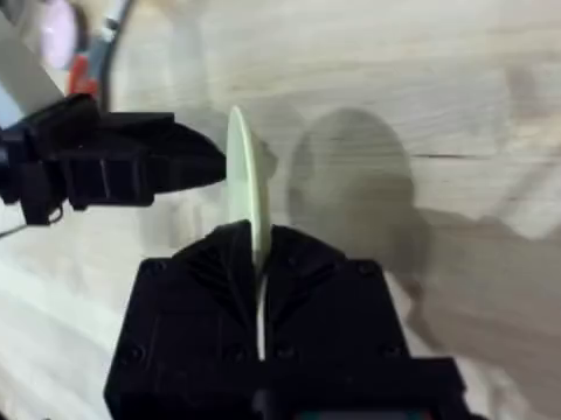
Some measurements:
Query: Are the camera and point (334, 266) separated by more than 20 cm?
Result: No
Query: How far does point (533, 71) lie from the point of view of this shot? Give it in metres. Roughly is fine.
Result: Measured from the camera, point (533, 71) is 0.22 m away.
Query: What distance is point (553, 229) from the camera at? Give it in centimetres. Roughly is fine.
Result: Point (553, 229) appears at a camera distance of 22 cm.
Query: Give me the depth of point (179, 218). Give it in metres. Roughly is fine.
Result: Relative to the camera, point (179, 218) sits at a depth of 0.41 m.
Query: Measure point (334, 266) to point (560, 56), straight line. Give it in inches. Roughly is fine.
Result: The estimated distance from point (560, 56) to point (334, 266) is 7 in.
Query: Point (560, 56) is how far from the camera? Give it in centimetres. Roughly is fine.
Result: The range from the camera to point (560, 56) is 22 cm.
